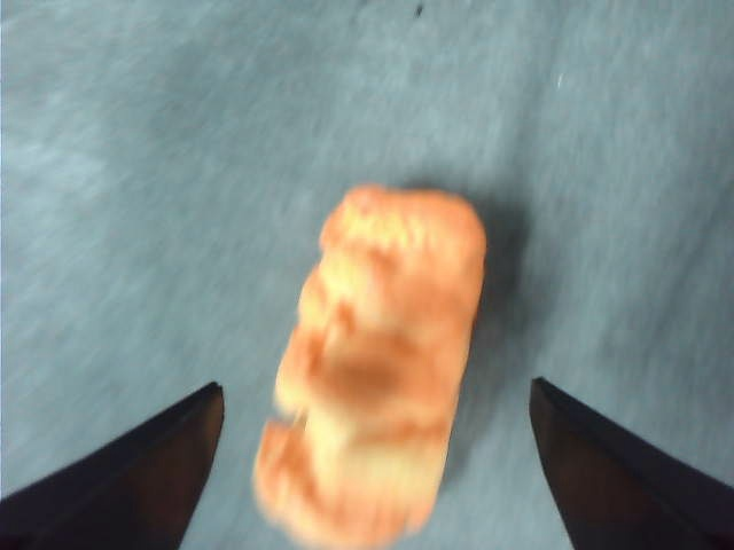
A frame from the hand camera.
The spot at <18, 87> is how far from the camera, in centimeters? around 25.9 centimetres
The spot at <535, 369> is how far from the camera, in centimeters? around 17.3 centimetres
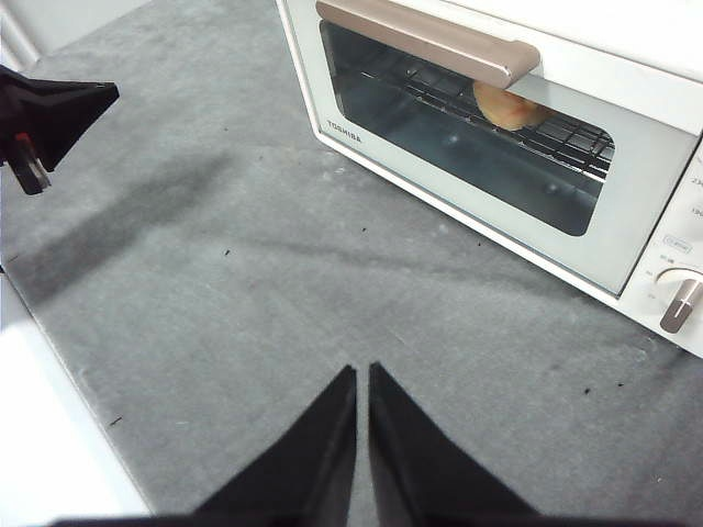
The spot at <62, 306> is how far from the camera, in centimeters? around 43.3 centimetres
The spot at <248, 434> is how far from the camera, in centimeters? around 34.6 centimetres
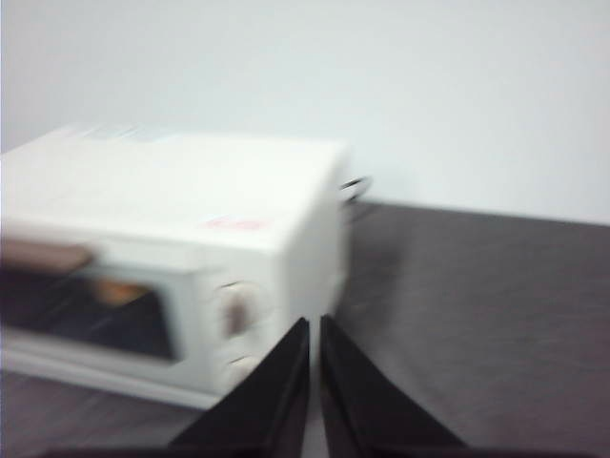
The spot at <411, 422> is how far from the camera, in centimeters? around 7.2 centimetres
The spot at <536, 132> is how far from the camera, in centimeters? around 63.0 centimetres
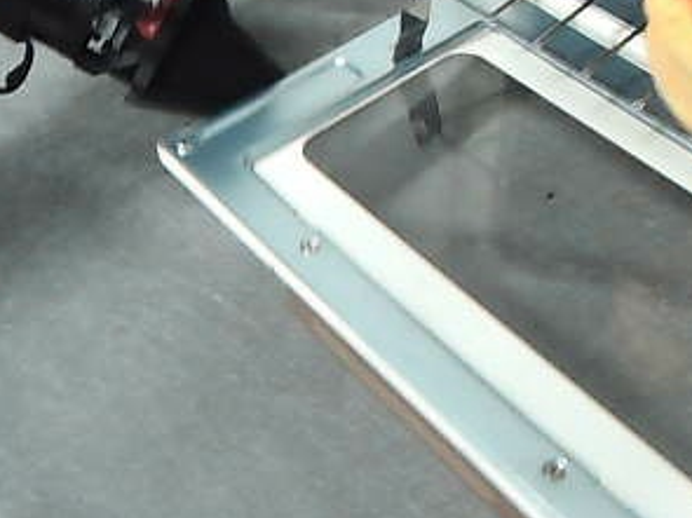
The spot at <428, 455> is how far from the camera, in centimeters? around 37.4 centimetres
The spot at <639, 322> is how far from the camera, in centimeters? around 38.9 centimetres
